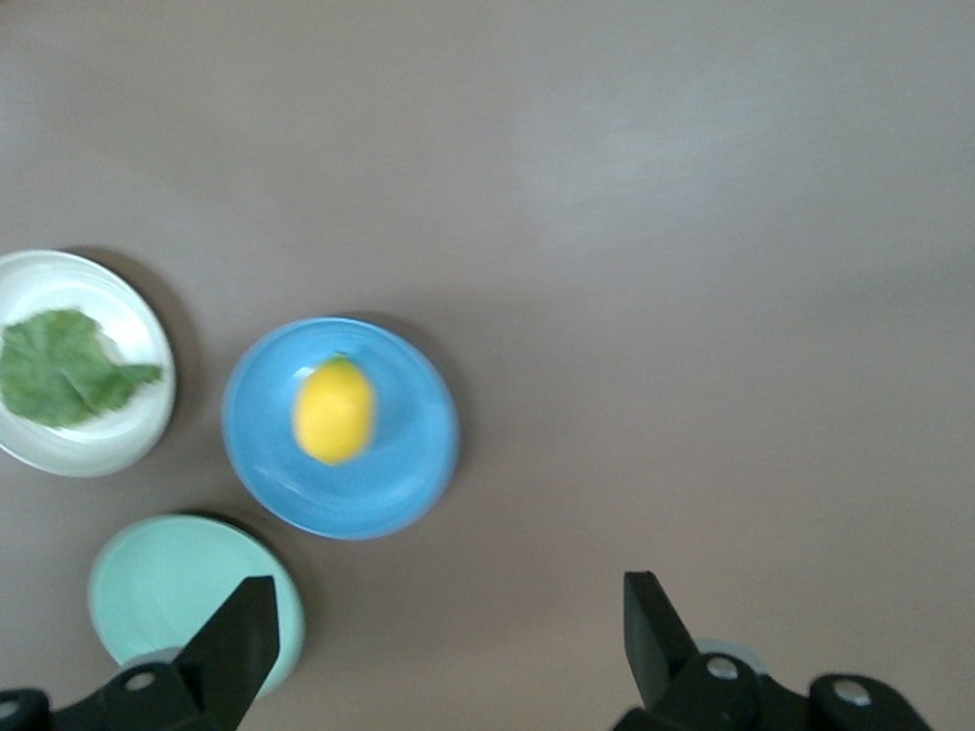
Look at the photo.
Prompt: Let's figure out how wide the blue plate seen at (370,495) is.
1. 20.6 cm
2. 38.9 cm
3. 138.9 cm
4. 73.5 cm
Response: 1.

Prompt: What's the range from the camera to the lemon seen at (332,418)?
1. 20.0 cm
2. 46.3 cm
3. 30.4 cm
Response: 2.

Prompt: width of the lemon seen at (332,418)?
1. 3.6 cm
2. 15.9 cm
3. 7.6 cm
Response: 3.

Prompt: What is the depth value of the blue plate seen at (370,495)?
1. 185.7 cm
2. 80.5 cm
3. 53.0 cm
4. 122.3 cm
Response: 3.

